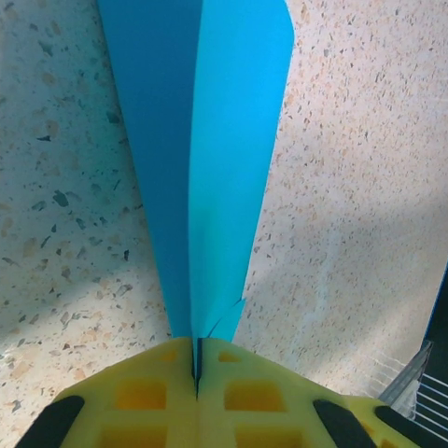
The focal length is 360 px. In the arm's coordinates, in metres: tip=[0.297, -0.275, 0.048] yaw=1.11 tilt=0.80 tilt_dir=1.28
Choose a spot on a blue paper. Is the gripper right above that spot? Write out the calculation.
Blue paper: at (221, 81)
Where the gripper would land: (116, 300)
Gap right in the picture ≈ 0.039 m
Gap up in the picture ≈ 0.066 m
Picture right, in the arm's axes = (cos(yaw), sin(yaw)) = (cos(1.11), sin(1.11)) = (0.445, 0.896)
Picture up, in the arm's axes = (-sin(yaw), cos(yaw)) = (-0.896, 0.445)
Move = gap right × picture right + gap up × picture up = 0.039 × (0.445, 0.896) + 0.066 × (-0.896, 0.445) = (-0.042, 0.064) m
New position = tip + move = (0.297, -0.275) + (-0.042, 0.064) = (0.255, -0.211) m
Distance to move = √((-0.042)² + 0.064²) = 0.077 m
Lined up (within 0.02 m)? 0.077 ≥ 0.02, so no
